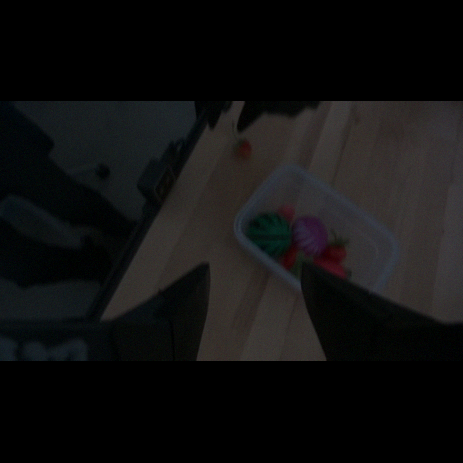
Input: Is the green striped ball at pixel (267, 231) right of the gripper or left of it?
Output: right
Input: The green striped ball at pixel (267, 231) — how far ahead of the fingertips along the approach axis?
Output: 166 millimeters
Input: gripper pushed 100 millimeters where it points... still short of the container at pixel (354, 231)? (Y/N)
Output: Y
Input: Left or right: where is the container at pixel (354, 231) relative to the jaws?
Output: right
